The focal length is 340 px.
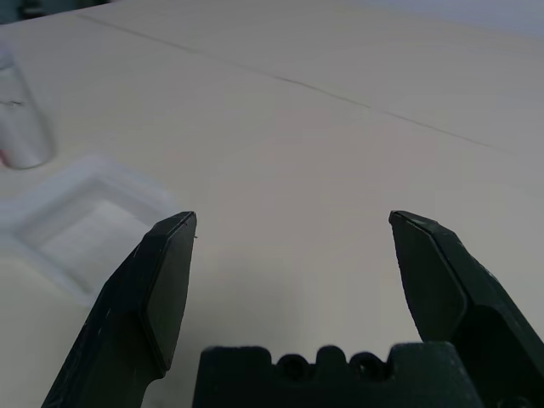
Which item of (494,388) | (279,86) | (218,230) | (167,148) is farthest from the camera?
(279,86)

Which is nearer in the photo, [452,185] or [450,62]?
[452,185]

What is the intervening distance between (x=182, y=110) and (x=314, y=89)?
0.668 feet

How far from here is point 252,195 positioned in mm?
344

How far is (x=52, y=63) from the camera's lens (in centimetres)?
56.6

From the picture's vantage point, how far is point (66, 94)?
48.6 cm

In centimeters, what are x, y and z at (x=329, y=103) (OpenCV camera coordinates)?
(9.2, -14.7, 48.9)

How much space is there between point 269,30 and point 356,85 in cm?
30.4

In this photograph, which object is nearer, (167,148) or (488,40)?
(167,148)

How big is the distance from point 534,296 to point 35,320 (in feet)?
1.276

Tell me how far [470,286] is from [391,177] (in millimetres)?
311

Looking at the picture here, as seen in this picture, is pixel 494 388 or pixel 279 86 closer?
pixel 494 388

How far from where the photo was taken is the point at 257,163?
0.382m

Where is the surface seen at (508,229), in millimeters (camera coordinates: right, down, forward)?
(238, 25, 323)

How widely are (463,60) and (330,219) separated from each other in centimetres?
52.8

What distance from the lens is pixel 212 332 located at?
0.784 feet

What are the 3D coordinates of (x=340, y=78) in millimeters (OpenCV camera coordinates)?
(123, -207, 551)

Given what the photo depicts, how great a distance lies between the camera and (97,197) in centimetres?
33.3

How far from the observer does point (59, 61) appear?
1.878ft

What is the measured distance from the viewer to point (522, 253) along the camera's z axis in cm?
30.2

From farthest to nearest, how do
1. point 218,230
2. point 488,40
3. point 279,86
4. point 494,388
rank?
point 488,40 > point 279,86 > point 218,230 > point 494,388

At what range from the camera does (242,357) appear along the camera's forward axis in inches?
2.40

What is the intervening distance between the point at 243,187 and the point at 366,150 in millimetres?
164
